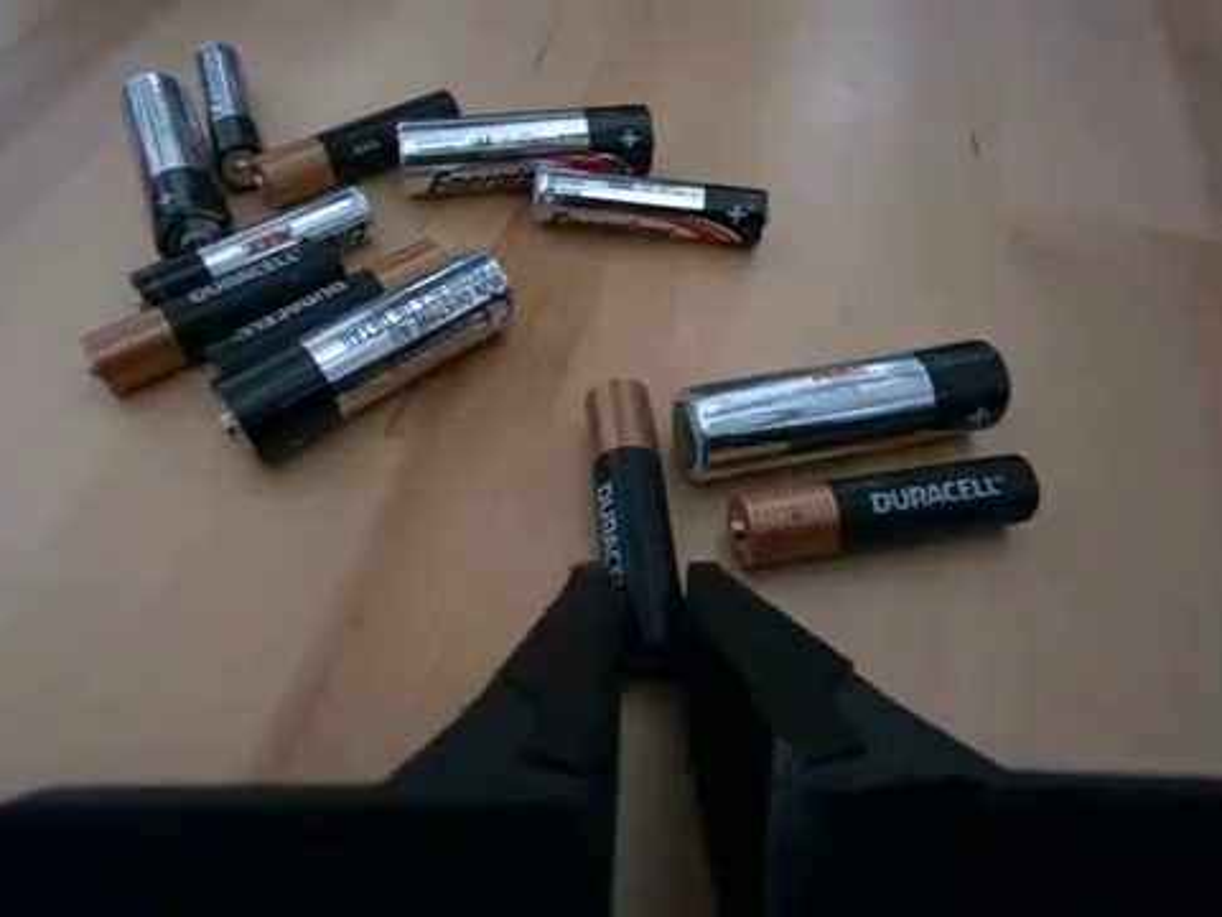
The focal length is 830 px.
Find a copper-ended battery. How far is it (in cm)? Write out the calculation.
Pixel: (935, 500)
Edges: (729, 535), (1036, 485)
Size in the image = sqrt((1036 - 729)**2 + (535 - 485)**2) = 311 px
Physical size ~ 4.3 cm
Distance from the camera = focal length * physical size / size in the image = 830 * 4.3 / 311 = 11.5 cm
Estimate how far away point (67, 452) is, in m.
0.126
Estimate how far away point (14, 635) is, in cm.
10.9
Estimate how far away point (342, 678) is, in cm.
10.6
